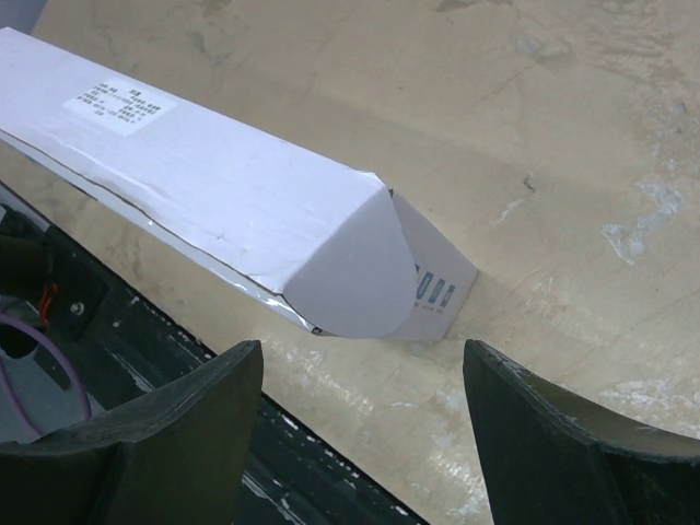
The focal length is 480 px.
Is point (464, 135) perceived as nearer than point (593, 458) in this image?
No

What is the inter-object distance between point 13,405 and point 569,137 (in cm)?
61.1

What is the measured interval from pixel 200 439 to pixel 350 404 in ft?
0.989

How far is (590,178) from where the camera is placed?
337 mm

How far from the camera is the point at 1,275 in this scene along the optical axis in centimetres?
47.5

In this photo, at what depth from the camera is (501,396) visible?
10.4 centimetres

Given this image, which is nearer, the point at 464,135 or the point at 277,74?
the point at 464,135

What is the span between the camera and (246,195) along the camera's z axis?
0.557 feet

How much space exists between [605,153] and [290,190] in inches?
10.61

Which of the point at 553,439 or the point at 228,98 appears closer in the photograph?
the point at 553,439

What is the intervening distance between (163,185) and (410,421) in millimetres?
264

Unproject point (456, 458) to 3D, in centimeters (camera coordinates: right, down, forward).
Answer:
(7.8, 14.4, 34.3)

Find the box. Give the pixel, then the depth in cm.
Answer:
(222, 185), 17.4 cm

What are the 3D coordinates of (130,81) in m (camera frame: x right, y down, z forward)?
(-0.105, -0.086, 0.230)

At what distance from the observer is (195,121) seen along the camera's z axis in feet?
0.671

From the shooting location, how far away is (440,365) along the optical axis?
0.358 m

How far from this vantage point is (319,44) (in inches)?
17.79

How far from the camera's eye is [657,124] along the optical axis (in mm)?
325
